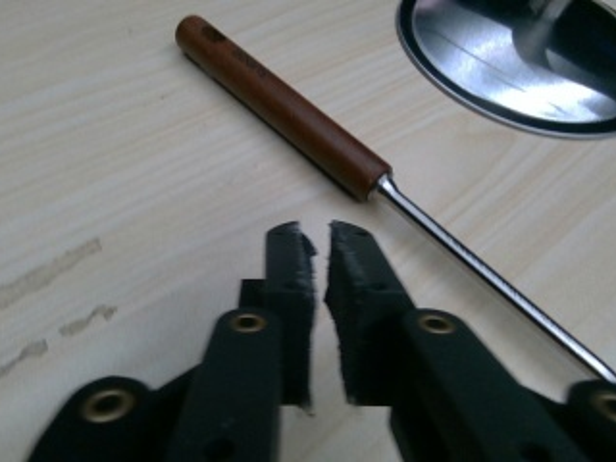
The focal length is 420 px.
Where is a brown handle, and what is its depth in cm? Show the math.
Location: (308, 129)
Edge pixels: (266, 120), (292, 89)
Apparent size = √((292 - 266)² + (120 - 89)²) = 40 px
True size ≈ 1.7 cm
Distance from the camera = focal length · true size / apparent size = 420 · 1.7 / 40 = 17.9 cm
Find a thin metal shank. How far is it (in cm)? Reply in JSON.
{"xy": [385, 187], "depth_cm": 16.6}
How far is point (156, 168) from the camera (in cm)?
17.5
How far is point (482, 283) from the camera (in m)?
0.16
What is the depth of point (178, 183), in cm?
17.2
